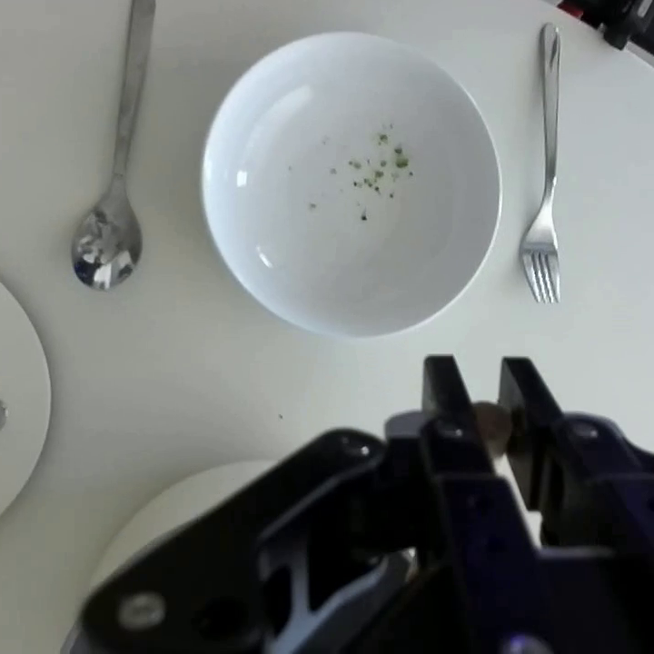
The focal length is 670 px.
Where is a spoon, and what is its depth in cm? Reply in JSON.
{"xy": [106, 239], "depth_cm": 39.3}
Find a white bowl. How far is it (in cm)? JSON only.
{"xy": [352, 169], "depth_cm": 43.4}
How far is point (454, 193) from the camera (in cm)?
42.8
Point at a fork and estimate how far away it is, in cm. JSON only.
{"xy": [538, 246], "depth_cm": 46.9}
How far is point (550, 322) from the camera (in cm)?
47.8
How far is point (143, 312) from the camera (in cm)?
42.1
